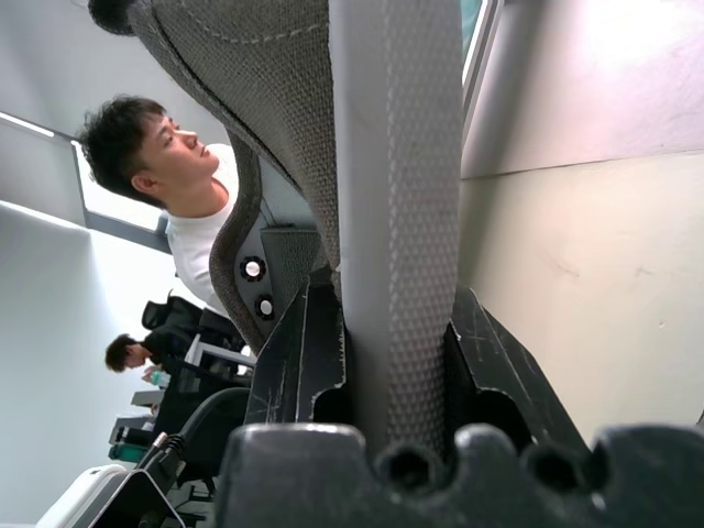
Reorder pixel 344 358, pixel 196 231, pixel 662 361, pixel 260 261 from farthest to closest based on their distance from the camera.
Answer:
1. pixel 196 231
2. pixel 662 361
3. pixel 260 261
4. pixel 344 358

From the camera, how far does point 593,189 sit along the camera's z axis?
29.9cm

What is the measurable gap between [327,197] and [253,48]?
30 millimetres

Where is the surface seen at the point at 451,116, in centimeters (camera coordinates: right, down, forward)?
(1.5, -2.1, 6.1)

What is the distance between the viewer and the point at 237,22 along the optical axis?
0.258 ft

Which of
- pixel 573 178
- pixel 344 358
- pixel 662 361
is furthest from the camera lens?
pixel 573 178

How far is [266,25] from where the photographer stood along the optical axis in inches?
2.96

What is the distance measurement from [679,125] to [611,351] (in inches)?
5.51

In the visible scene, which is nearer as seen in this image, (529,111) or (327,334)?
(327,334)

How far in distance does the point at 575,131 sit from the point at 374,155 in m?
0.33

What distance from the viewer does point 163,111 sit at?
86.4cm

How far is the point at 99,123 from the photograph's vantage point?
83.6 centimetres

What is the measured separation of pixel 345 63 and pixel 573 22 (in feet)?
1.35

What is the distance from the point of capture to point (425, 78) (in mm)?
60

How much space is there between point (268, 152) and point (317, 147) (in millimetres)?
19

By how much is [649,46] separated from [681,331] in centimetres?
20.2

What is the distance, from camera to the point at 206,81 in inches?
3.46

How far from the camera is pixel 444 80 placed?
6.1 centimetres

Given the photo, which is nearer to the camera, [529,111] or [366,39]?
[366,39]

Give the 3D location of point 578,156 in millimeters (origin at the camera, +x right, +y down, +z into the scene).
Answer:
(172, -81, 321)

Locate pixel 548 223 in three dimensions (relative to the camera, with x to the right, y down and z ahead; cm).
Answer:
(15.2, -3.1, 32.8)

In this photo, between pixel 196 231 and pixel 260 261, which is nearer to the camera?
pixel 260 261

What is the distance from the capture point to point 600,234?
0.927 ft
